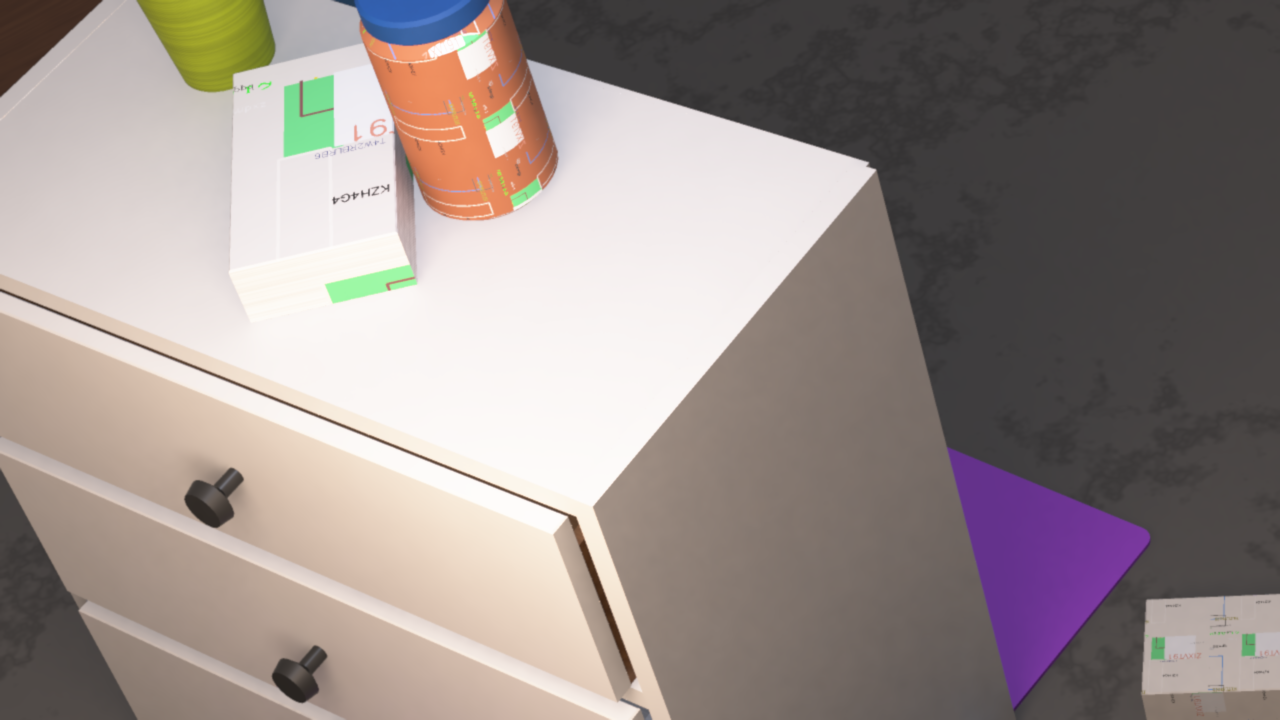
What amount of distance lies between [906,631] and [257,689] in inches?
15.26

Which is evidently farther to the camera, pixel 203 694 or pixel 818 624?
pixel 203 694

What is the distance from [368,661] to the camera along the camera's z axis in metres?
1.805

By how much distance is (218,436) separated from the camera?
1.716 m

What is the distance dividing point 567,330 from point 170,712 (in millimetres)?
538

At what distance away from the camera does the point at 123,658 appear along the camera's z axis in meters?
2.033

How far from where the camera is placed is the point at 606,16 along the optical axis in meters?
2.540

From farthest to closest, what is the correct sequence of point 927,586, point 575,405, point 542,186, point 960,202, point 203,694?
1. point 960,202
2. point 203,694
3. point 927,586
4. point 542,186
5. point 575,405

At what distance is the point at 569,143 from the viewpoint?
1734 millimetres

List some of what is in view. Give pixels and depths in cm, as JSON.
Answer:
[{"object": "box", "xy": [317, 187], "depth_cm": 169.8}]

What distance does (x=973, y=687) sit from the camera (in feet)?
6.267

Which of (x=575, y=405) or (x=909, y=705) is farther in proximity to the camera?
(x=909, y=705)

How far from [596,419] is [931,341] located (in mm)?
664

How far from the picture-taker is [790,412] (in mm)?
1663

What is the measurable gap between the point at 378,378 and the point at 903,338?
11.05 inches

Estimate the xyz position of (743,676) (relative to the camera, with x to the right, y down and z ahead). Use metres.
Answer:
(0.053, 0.161, 1.700)

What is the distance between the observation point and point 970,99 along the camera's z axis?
237.4 cm

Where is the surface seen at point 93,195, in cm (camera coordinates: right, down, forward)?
(-29.4, -8.9, 179.8)
